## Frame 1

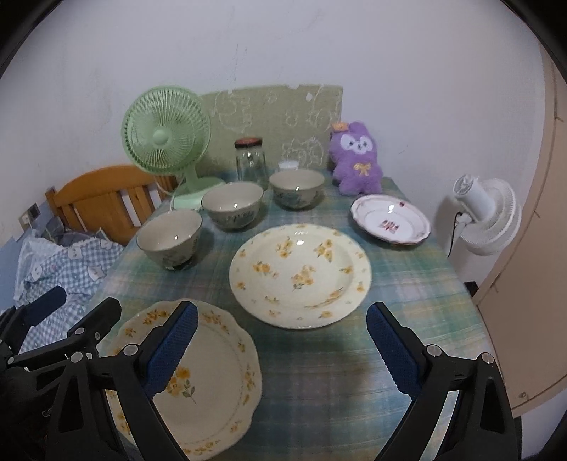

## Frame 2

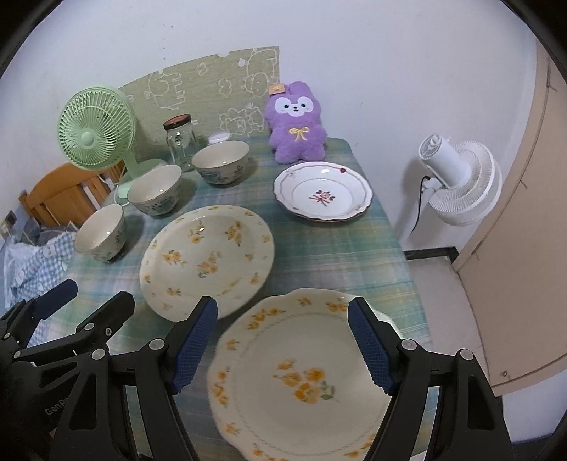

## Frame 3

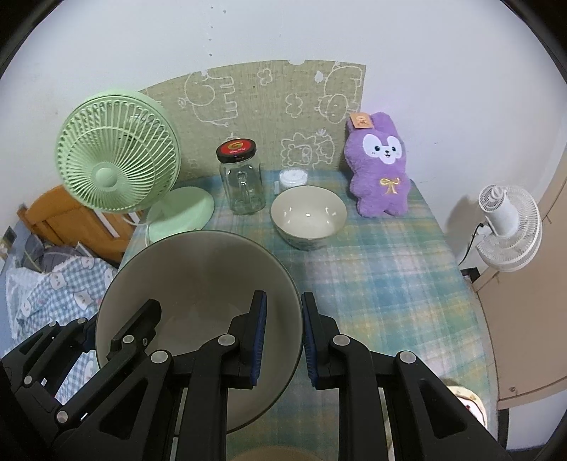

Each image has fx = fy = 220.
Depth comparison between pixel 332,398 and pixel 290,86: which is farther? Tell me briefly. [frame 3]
Farther: pixel 290,86
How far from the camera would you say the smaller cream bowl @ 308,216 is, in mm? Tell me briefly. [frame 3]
I'd say 391 mm.
